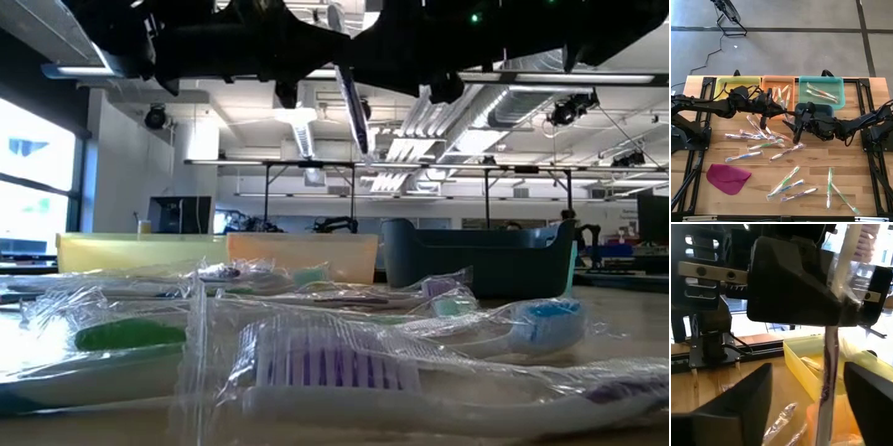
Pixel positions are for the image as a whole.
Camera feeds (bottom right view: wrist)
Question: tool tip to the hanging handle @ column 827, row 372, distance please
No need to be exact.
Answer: 1 centimeter.

